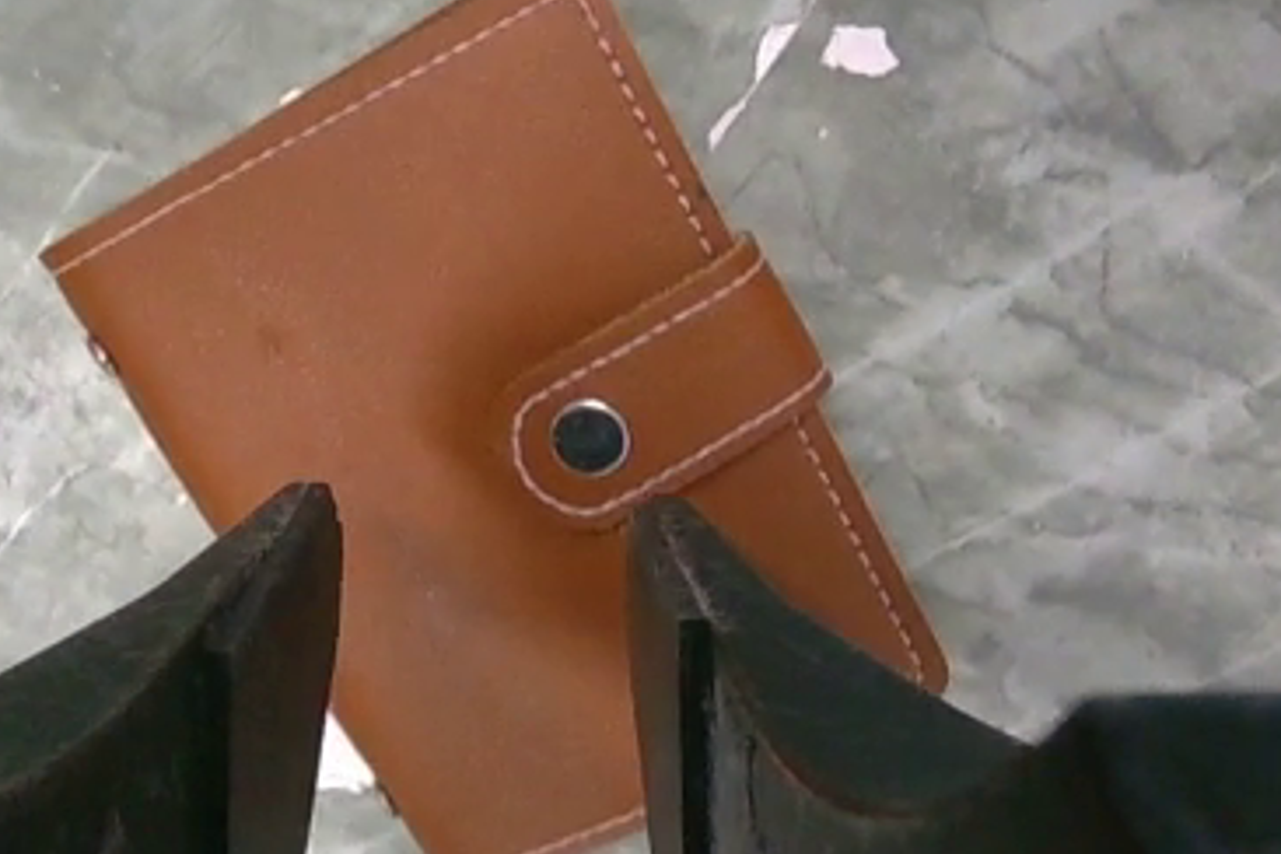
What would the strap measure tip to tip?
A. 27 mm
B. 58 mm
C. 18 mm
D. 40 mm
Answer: D
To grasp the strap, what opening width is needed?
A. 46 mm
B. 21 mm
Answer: B
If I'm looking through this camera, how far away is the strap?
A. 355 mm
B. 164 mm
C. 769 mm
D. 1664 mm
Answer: B
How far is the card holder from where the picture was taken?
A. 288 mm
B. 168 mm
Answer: B
